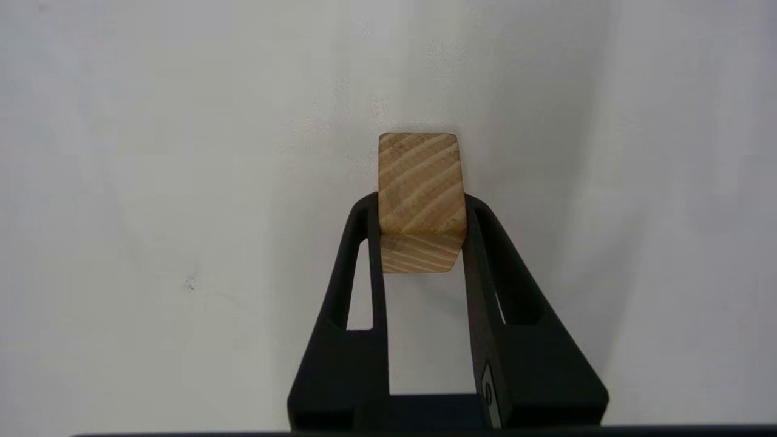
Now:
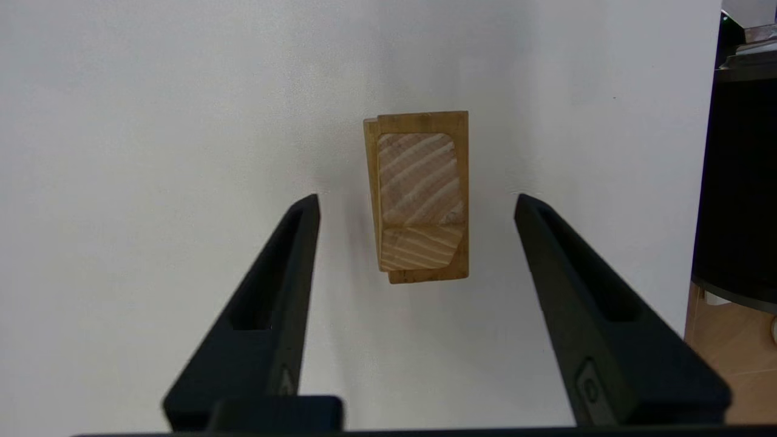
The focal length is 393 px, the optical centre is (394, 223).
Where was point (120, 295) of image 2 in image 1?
out of view
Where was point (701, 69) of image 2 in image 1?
out of view
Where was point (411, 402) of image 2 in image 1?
out of view
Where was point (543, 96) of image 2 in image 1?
out of view
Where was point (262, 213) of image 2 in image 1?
out of view
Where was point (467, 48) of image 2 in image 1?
out of view
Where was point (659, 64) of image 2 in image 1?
out of view
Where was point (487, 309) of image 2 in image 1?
out of view
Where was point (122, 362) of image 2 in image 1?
out of view
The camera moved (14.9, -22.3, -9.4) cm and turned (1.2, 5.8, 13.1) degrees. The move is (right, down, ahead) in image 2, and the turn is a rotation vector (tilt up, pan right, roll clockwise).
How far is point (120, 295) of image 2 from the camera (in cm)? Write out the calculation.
Match in image 1: out of view, so can't triangulate
Depth: about 18.1 cm
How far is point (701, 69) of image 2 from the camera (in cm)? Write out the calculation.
Match in image 1: out of view, so can't triangulate
Depth: about 16.7 cm
